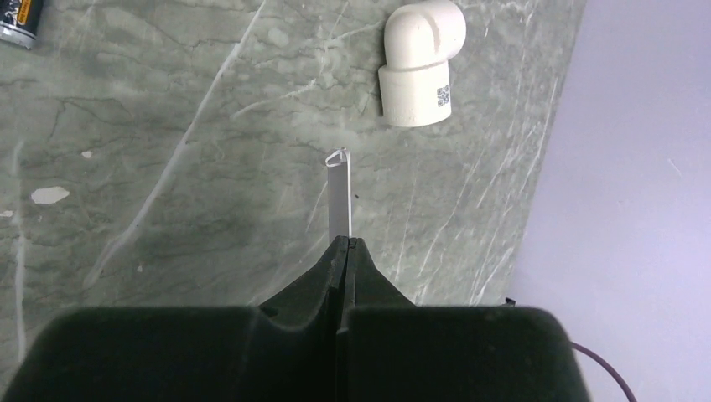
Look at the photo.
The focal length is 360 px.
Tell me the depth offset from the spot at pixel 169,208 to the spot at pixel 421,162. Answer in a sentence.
From the viewpoint, the spot at pixel 421,162 is farther than the spot at pixel 169,208 by approximately 12.4 cm.
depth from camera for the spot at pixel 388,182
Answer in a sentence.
The spot at pixel 388,182 has a depth from the camera of 23.4 cm.
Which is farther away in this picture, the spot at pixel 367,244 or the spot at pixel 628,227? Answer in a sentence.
Of the two, the spot at pixel 367,244 and the spot at pixel 628,227, the farther is the spot at pixel 628,227.
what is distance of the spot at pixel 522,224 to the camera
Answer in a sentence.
Judging by eye, the spot at pixel 522,224 is 49.2 cm from the camera.
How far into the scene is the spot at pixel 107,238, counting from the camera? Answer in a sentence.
Along the camera's viewing axis, the spot at pixel 107,238 is 12.1 cm out.
